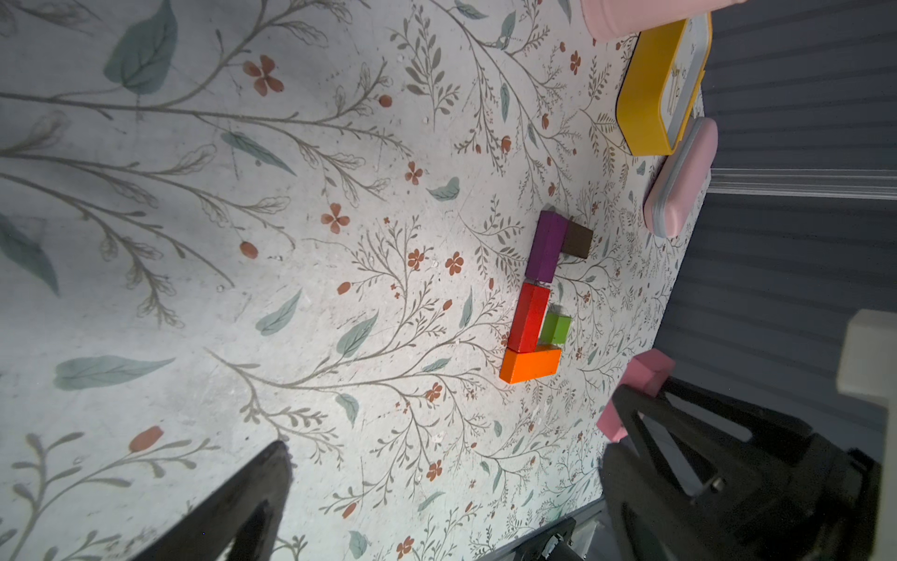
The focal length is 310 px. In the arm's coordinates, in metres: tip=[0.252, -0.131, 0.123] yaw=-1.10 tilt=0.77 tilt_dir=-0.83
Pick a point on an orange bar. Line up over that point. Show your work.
Orange bar: at (524, 367)
Going straight down, the gripper lands at: (313, 337)
Error right in the picture ≈ 0.182 m
Error up in the picture ≈ -0.083 m
Picture right, in the arm's axes = (cos(yaw), sin(yaw)) = (cos(-1.10), sin(-1.10)) = (0.454, -0.891)
Picture up, in the arm's axes = (-sin(yaw), cos(yaw)) = (0.891, 0.454)
Move = error right * picture right + error up * picture up = 0.182 * (0.454, -0.891) + (-0.083) * (0.891, 0.454) = (0.009, -0.200) m
New position = tip + move = (0.252, -0.131) + (0.009, -0.200) = (0.261, -0.331) m
Distance to move = sqrt(0.009^2 + (-0.200)^2) = 0.200 m
Lined up already (within 0.02 m)? 0.200 >= 0.02, so no
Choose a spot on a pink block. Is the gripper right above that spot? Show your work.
Pink block: at (649, 369)
Going straight down, the gripper lands at: (313, 337)
Error right in the picture ≈ 0.137 m
Error up in the picture ≈ -0.019 m
Picture right, in the arm's axes = (cos(yaw), sin(yaw)) = (cos(-1.10), sin(-1.10)) = (0.454, -0.891)
Picture up, in the arm's axes = (-sin(yaw), cos(yaw)) = (0.891, 0.454)
Move = error right * picture right + error up * picture up = 0.137 * (0.454, -0.891) + (-0.019) * (0.891, 0.454) = (0.045, -0.131) m
New position = tip + move = (0.252, -0.131) + (0.045, -0.131) = (0.297, -0.262) m
Distance to move = sqrt(0.045^2 + (-0.131)^2) = 0.139 m
Lined up (within 0.02 m)? 0.139 >= 0.02, so no
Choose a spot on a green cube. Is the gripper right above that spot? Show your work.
Green cube: at (556, 328)
Going straight down, the gripper lands at: (313, 337)
Error right in the picture ≈ 0.234 m
Error up in the picture ≈ -0.061 m (measured parallel to the ground, though from here the point appears above the landing spot)
Picture right, in the arm's axes = (cos(yaw), sin(yaw)) = (cos(-1.10), sin(-1.10)) = (0.454, -0.891)
Picture up, in the arm's axes = (-sin(yaw), cos(yaw)) = (0.891, 0.454)
Move = error right * picture right + error up * picture up = 0.234 * (0.454, -0.891) + (-0.061) * (0.891, 0.454) = (0.052, -0.236) m
New position = tip + move = (0.252, -0.131) + (0.052, -0.236) = (0.304, -0.367) m
Distance to move = sqrt(0.052^2 + (-0.236)^2) = 0.242 m
Lined up (within 0.02 m)? 0.242 >= 0.02, so no
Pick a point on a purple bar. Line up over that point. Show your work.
Purple bar: at (552, 223)
Going straight down, the gripper lands at: (313, 337)
Error right in the picture ≈ 0.205 m
Error up in the picture ≈ 0.043 m
Picture right, in the arm's axes = (cos(yaw), sin(yaw)) = (cos(-1.10), sin(-1.10)) = (0.454, -0.891)
Picture up, in the arm's axes = (-sin(yaw), cos(yaw)) = (0.891, 0.454)
Move = error right * picture right + error up * picture up = 0.205 * (0.454, -0.891) + 0.043 * (0.891, 0.454) = (0.131, -0.163) m
New position = tip + move = (0.252, -0.131) + (0.131, -0.163) = (0.383, -0.294) m
Distance to move = sqrt(0.131^2 + (-0.163)^2) = 0.209 m
Lined up already (within 0.02 m)? 0.209 >= 0.02, so no
